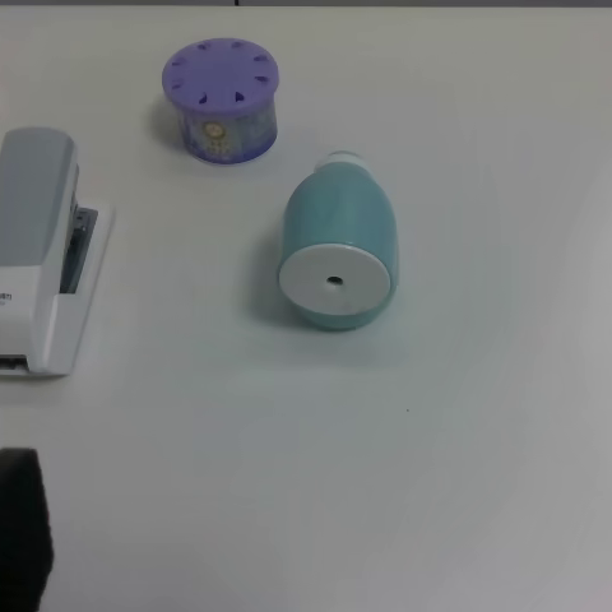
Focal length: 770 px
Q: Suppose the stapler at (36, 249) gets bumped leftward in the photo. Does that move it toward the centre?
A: no
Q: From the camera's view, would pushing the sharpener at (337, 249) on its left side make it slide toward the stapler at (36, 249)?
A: no
